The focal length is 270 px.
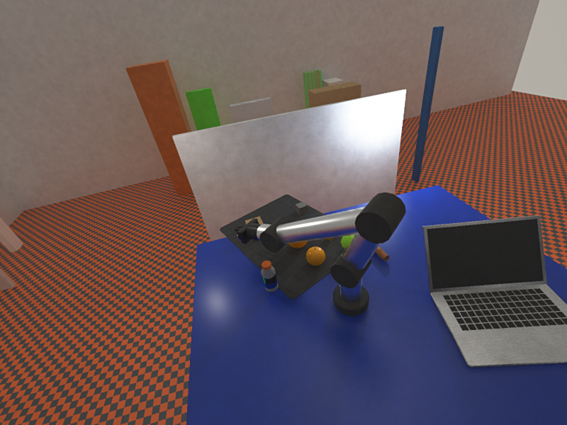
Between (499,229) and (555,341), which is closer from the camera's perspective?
(555,341)

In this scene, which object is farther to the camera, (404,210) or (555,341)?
(555,341)

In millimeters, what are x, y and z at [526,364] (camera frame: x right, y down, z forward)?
(557, 348, 629)

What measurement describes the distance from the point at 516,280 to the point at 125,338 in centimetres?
193.9

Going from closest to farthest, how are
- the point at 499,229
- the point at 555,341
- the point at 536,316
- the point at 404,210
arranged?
1. the point at 404,210
2. the point at 555,341
3. the point at 536,316
4. the point at 499,229

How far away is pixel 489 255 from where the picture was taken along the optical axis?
2.621 feet

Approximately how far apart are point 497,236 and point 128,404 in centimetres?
172.9

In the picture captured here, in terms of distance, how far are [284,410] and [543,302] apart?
73.9cm

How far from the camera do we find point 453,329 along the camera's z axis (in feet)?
2.345

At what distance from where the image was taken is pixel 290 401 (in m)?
0.641

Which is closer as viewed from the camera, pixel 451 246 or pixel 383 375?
pixel 383 375

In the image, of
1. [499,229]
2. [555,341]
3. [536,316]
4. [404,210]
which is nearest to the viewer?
[404,210]

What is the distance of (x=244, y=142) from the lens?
134.1cm

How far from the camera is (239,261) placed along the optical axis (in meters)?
1.055

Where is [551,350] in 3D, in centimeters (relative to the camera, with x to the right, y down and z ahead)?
(62.7, 32.3, 64.4)

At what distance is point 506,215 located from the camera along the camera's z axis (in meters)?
2.107

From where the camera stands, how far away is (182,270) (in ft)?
6.849

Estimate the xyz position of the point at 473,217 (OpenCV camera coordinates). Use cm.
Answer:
(74.9, 1.8, 108.1)

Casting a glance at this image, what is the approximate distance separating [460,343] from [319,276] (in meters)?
0.420

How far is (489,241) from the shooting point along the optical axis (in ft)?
2.620

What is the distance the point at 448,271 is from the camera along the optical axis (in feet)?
2.655

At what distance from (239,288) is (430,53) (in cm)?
227.0

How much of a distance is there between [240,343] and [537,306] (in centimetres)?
81.1
